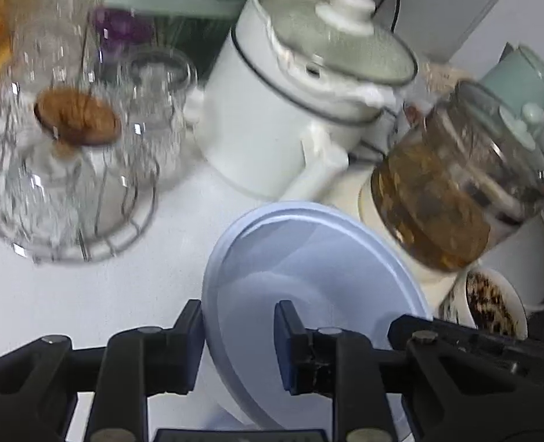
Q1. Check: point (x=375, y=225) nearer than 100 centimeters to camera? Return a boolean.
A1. True

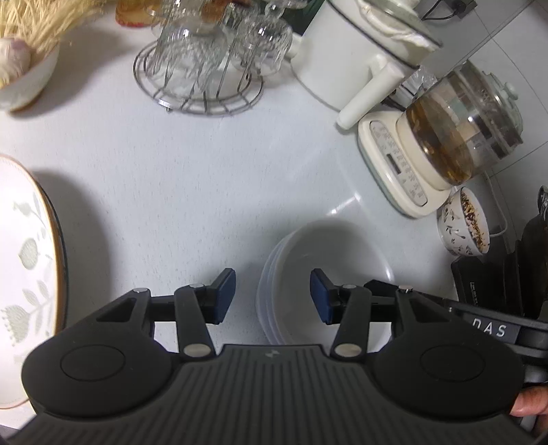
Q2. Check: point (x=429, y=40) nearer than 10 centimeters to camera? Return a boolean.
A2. False

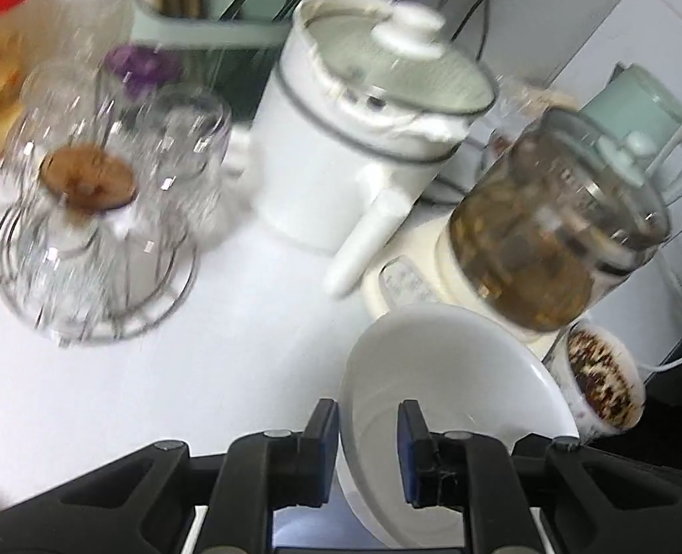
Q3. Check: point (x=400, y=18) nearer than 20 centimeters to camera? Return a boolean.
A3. False

